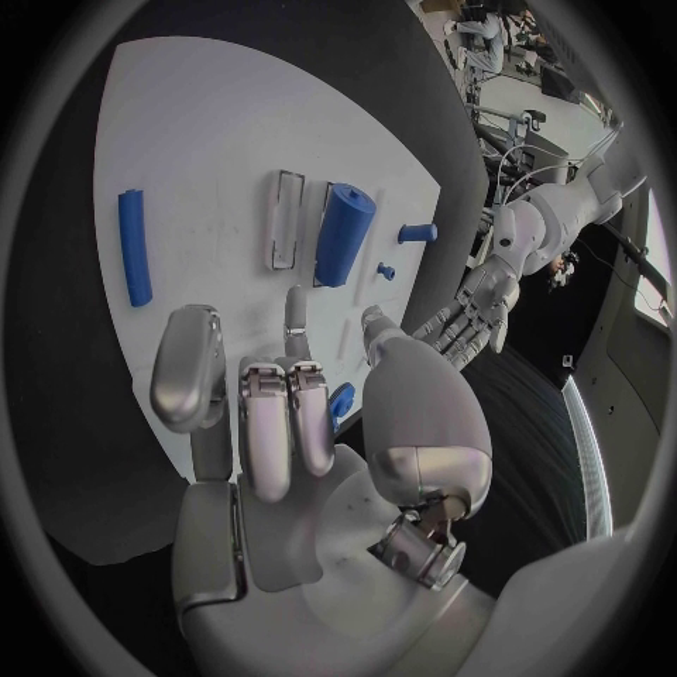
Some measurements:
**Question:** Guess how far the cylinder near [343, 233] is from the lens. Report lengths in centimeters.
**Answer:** Around 12.3 centimeters.

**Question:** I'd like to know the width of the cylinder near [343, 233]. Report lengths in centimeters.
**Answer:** It's about 3.3 centimeters across.

